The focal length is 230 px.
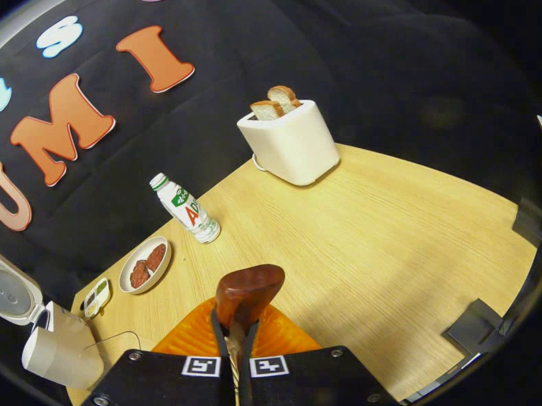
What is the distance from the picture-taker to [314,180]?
0.416m

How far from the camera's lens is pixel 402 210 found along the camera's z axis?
0.285 metres

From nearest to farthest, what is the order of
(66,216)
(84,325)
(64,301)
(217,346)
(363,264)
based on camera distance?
(217,346) < (363,264) < (84,325) < (66,216) < (64,301)

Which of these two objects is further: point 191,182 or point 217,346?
point 191,182

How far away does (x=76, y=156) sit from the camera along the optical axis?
46.8 cm

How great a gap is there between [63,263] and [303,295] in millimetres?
978

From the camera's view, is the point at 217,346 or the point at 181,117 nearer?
the point at 217,346

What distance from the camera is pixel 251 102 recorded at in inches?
25.56

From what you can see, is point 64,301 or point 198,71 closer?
point 198,71

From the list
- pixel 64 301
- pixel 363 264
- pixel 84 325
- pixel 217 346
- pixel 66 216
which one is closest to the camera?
pixel 217 346

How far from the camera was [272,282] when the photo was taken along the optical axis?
0.318 ft

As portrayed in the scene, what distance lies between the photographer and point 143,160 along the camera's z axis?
59.0cm

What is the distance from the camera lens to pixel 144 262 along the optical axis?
1.650 ft

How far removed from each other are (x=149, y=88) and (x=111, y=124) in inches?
6.73

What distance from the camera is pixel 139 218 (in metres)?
0.668

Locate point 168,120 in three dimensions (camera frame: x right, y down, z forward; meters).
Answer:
(-0.303, -0.288, 0.568)

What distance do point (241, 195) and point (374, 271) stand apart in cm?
39.3

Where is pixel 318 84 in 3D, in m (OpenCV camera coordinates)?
(0.198, -0.491, 0.690)

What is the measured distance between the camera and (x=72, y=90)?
36.3 centimetres

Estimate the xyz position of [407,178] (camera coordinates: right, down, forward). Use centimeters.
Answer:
(23.8, -4.6, 32.2)

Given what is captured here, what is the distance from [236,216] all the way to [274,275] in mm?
397

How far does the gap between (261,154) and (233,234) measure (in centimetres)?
20.8

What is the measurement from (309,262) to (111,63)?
77.6 cm
